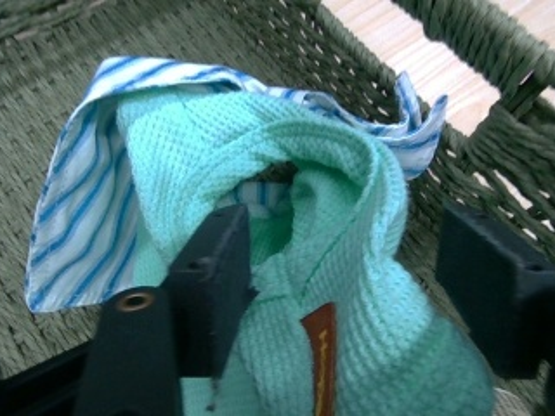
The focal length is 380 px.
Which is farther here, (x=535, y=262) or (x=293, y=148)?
(x=293, y=148)

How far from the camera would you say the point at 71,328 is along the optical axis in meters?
0.178

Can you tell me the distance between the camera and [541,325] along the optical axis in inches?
2.57

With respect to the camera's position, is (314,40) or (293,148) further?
(314,40)

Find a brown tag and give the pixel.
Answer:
(318, 345)

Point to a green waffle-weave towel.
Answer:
[335, 156]

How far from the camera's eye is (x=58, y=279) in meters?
0.159

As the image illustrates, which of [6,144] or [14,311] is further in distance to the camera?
[6,144]

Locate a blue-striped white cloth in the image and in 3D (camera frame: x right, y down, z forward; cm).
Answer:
(75,226), at (-7.8, 0.7, 15.2)

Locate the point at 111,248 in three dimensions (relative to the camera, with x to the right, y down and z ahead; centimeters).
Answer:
(-6.8, 1.7, 16.2)

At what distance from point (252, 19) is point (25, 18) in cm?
13.4

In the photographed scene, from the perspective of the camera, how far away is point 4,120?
0.221 meters

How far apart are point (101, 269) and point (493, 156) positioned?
0.157 meters

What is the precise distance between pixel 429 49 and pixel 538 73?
16.6cm

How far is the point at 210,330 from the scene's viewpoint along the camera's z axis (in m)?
0.070

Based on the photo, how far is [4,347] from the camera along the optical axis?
0.177 meters

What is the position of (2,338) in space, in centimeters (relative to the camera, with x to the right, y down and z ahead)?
(-12.2, 5.9, 17.8)

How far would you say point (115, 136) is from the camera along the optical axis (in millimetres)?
144

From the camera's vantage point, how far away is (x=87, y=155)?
0.142 m

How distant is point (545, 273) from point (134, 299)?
0.074 meters
